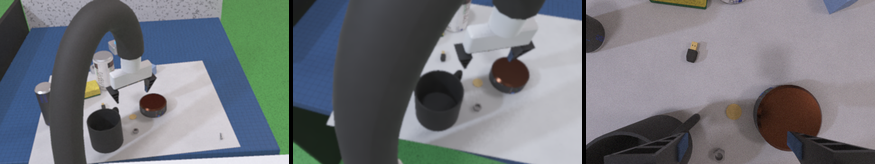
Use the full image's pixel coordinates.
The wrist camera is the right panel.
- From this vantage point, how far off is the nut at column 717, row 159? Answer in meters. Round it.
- It's roughly 0.21 m from the lens.
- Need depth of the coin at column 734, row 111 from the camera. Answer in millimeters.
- Roughly 217 mm from the viewpoint.
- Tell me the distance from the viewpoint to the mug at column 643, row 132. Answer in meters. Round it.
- Its depth is about 0.14 m.
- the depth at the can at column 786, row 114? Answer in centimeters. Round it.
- Estimated at 19 cm.
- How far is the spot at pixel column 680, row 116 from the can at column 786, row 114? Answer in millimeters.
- Around 148 mm.
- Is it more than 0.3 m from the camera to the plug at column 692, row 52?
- No
